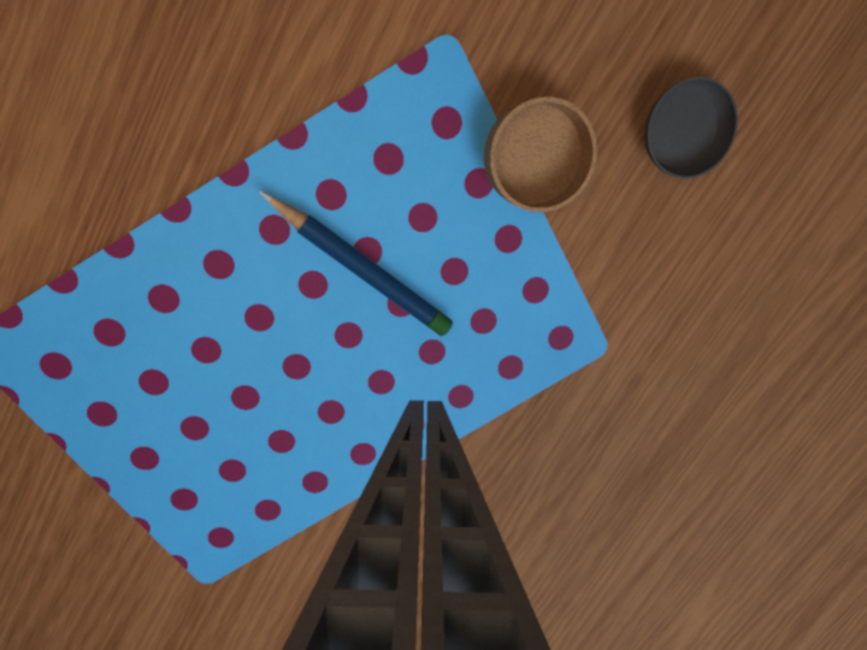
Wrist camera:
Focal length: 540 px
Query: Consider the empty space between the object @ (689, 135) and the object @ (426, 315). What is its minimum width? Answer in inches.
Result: 5.9 inches
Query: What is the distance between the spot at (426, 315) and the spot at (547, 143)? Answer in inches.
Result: 4.8 inches
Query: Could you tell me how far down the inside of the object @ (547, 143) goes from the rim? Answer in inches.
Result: 0.6 inches
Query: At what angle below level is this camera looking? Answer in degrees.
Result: 70°
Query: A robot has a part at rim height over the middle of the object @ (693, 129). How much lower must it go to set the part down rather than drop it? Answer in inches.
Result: 0.4 inches
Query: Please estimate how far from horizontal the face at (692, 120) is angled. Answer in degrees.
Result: 0°
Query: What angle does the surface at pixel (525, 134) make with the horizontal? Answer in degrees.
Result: 0°
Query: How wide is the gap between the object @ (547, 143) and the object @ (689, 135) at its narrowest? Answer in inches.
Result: 1.3 inches
